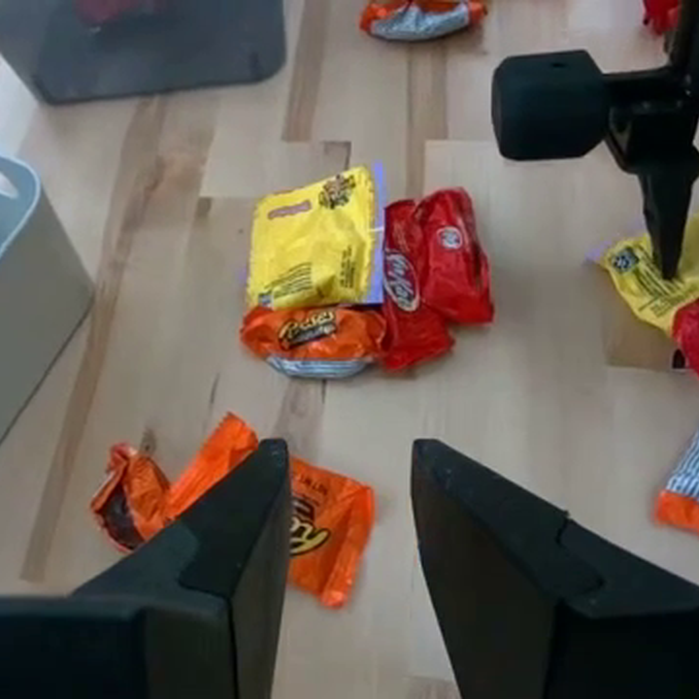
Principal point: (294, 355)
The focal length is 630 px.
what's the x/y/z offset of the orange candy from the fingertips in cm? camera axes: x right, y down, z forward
(0.5, 5.5, 15.7)

